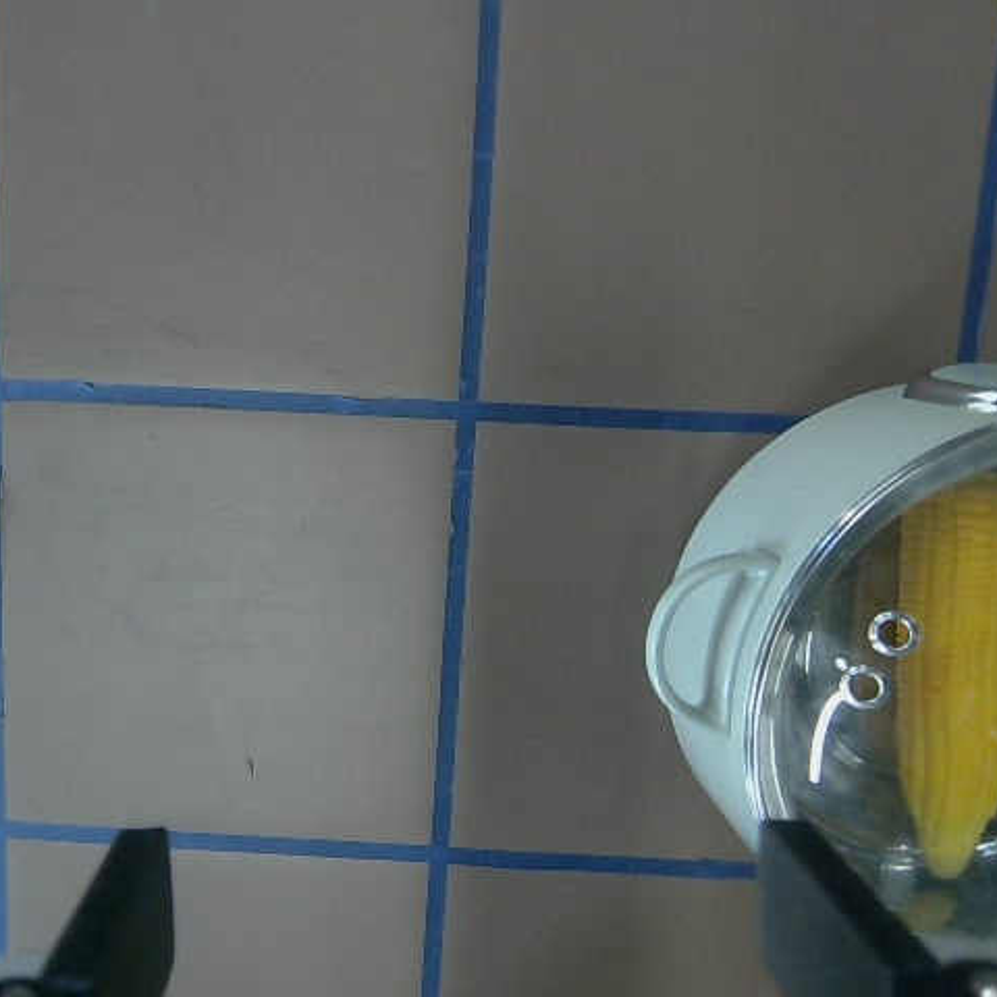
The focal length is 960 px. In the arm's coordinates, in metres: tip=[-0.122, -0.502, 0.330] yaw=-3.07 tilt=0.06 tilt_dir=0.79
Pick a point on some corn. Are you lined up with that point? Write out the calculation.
Corn: pixel (968, 539)
Where the gripper would land: (433, 522)
Error right in the image ≈ 0.213 m
Error up in the image ≈ 0.008 m
Image right, in the arm's axes = (cos(yaw), sin(yaw)) = (cos(-3.07), sin(-3.07)) = (-0.997, -0.072)
Image up, in the arm's axes = (-sin(yaw), cos(yaw)) = (0.072, -0.997)
Move = error right × image right + error up × image up = 0.213 × (-0.997, -0.072) + 0.008 × (0.072, -0.997) = (-0.212, -0.023) m
Target = tip + move = (-0.122, -0.502) + (-0.212, -0.023) = (-0.334, -0.525) m
Length of the move = √((-0.212)² + (-0.023)²) = 0.213 m
Lined up (within 0.02 m)? 0.213 ≥ 0.02, so no
